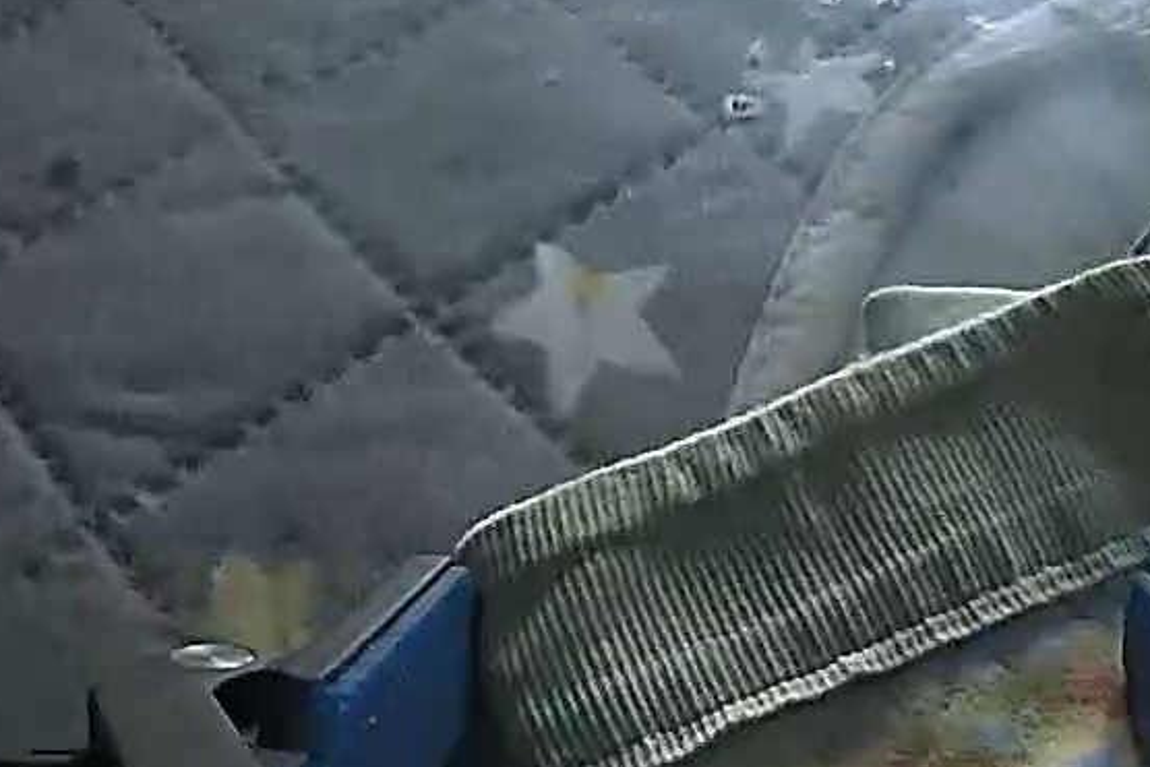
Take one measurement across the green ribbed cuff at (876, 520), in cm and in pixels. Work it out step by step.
Physical size ~ 3.4 cm
Edges: (819, 380), (931, 651)
Apparent size = sqrt((931 - 819)**2 + (651 - 380)**2) = 293 px
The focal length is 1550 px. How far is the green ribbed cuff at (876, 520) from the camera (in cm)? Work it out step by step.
Depth = focal length * physical size / apparent size = 1550 * 3.4 / 293 = 18.0 cm
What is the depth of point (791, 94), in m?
0.240
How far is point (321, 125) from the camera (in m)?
0.230
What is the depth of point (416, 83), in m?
0.238
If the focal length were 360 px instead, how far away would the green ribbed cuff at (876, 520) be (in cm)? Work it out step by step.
Depth = focal length * physical size / apparent size = 360 * 3.4 / 293 = 4.2 cm
